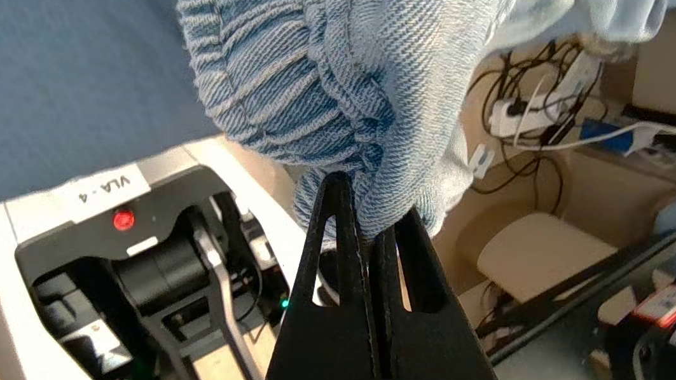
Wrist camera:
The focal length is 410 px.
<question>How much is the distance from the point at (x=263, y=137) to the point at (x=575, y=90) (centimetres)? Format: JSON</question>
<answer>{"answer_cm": 118.5}</answer>
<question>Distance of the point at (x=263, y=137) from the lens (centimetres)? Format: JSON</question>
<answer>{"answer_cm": 12.5}</answer>
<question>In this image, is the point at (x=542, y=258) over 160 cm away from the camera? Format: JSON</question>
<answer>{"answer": false}</answer>
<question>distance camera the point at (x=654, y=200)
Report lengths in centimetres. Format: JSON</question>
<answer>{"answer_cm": 99.6}</answer>
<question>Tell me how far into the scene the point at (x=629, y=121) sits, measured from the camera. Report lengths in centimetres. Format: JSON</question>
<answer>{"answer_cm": 109.9}</answer>
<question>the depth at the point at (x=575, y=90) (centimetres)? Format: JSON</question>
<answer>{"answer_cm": 109.2}</answer>
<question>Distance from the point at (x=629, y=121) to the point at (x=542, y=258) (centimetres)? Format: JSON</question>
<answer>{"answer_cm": 43.6}</answer>
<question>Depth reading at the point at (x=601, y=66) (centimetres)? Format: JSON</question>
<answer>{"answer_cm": 111.5}</answer>
